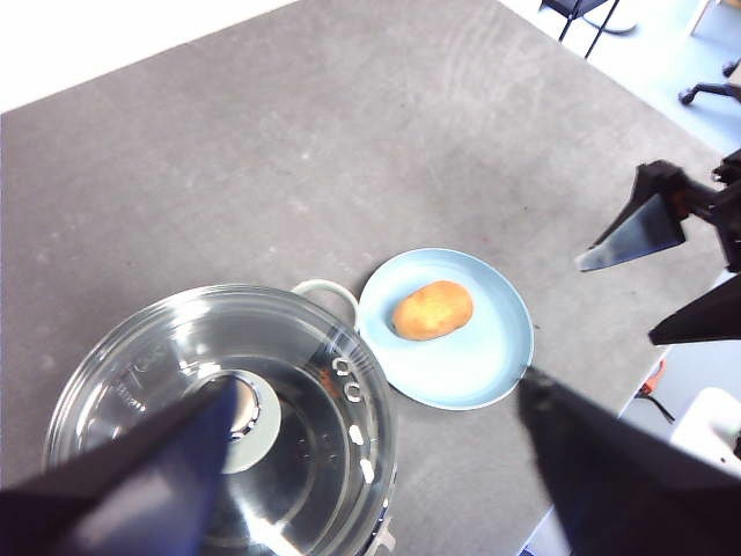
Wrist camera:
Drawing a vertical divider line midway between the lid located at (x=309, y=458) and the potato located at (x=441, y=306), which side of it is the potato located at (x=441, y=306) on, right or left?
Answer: Right.
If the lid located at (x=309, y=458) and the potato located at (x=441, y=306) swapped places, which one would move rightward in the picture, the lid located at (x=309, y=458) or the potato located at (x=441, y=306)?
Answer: The lid.
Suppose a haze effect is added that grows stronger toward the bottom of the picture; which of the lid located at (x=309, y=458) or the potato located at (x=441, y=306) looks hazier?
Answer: The lid.
